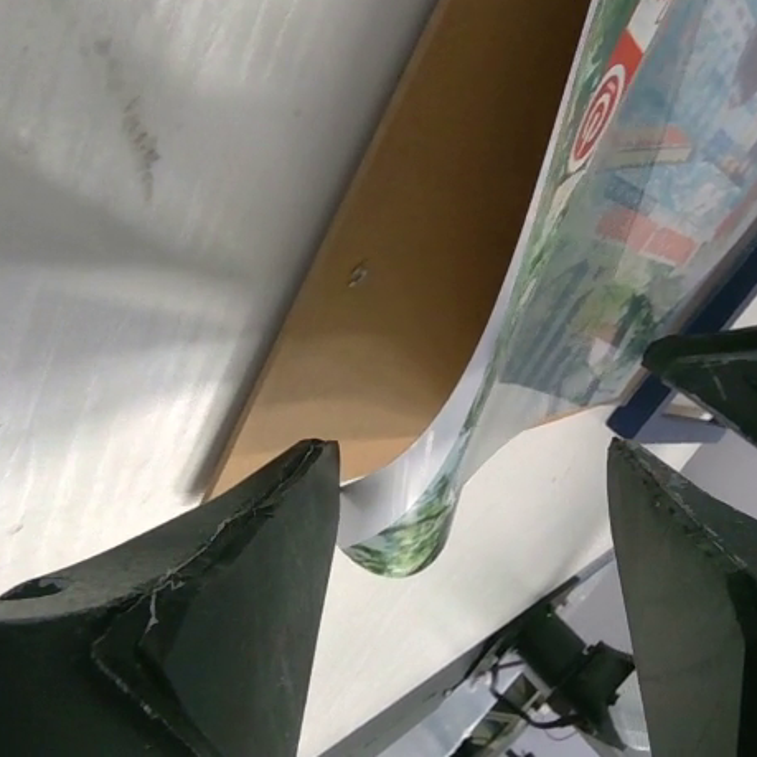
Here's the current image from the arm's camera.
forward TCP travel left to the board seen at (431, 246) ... 56 mm.
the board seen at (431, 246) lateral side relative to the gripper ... Left.
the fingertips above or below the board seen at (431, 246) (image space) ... Below.
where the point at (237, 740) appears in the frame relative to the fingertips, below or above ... Below.
